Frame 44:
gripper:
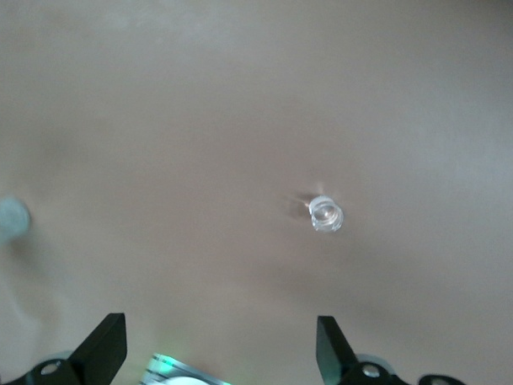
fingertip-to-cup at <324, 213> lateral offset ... Right by 14.2 centimeters.
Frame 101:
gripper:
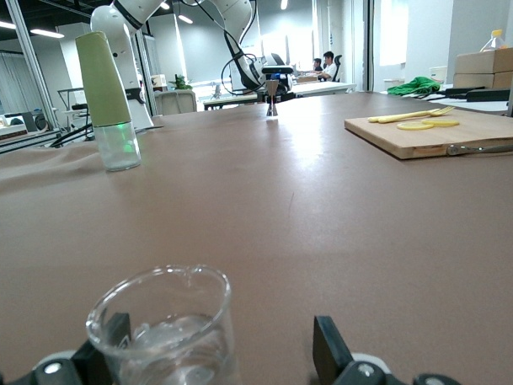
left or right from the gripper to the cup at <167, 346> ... Left.
